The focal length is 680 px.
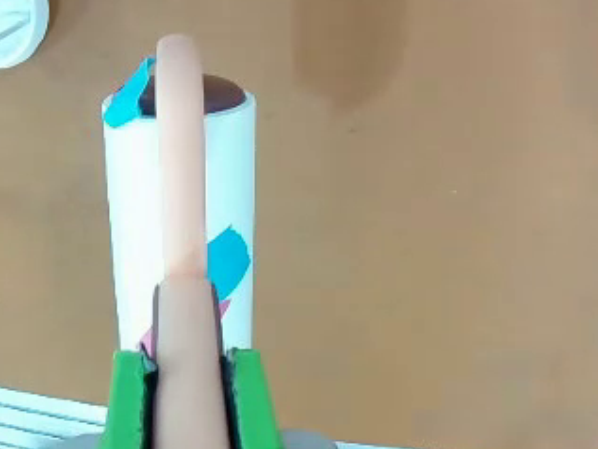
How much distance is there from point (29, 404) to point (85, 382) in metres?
0.17

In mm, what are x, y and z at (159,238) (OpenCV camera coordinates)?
(-37, 4, 179)

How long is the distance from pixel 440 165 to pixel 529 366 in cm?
15.5

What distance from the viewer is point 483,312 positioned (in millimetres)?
410

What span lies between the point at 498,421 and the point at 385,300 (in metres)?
0.13

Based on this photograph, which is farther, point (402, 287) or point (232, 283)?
point (402, 287)

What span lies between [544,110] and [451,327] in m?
0.15

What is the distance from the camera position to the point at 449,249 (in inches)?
15.49

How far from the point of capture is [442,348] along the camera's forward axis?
0.42 meters

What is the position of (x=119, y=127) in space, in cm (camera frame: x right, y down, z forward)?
(-4.7, -2.6, 17.7)

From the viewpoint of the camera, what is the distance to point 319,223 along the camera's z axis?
39.3 cm

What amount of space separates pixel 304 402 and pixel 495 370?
0.428ft

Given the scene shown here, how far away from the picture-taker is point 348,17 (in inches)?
13.33

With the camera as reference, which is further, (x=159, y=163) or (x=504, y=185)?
(x=504, y=185)

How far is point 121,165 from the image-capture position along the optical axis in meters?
0.18

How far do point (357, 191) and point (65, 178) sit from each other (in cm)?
17.5

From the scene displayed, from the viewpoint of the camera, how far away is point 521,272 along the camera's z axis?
395mm

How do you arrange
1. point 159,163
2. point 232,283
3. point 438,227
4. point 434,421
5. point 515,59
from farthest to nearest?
point 434,421
point 438,227
point 515,59
point 232,283
point 159,163

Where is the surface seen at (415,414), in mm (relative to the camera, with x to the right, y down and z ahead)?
(82, 128, 452)

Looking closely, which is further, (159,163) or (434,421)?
(434,421)

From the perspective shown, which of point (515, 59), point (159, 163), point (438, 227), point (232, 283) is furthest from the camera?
point (438, 227)

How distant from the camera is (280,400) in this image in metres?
0.46

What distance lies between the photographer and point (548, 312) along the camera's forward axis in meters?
0.41
